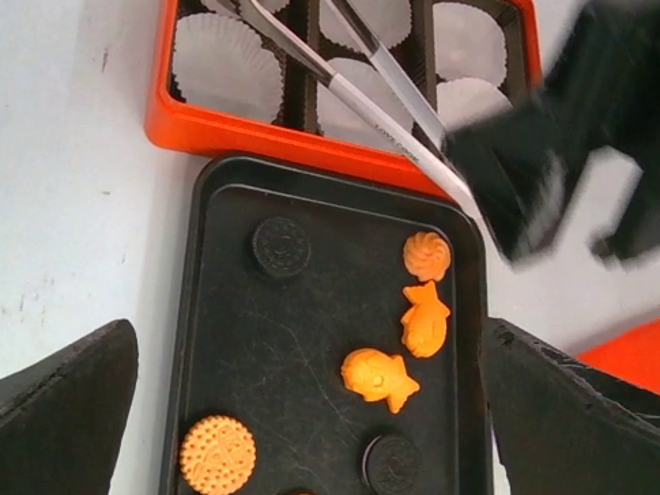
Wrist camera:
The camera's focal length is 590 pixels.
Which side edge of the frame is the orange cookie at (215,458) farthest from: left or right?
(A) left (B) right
B

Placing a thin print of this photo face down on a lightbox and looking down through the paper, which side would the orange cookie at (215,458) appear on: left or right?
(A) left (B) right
B

